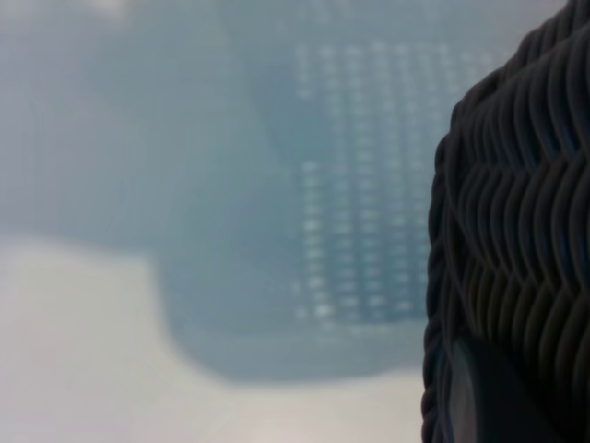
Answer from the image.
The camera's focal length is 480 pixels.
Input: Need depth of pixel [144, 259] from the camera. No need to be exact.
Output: Depth: 17 centimeters.
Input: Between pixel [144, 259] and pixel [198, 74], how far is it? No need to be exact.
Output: Just about 7 centimeters.
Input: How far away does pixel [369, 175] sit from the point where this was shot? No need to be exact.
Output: About 20 centimeters.
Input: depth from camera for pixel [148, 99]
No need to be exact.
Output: I'd say 18 centimeters.
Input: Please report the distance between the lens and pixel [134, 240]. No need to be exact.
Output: Estimated at 17 centimeters.
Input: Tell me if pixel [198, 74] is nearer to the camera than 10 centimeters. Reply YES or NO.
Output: NO
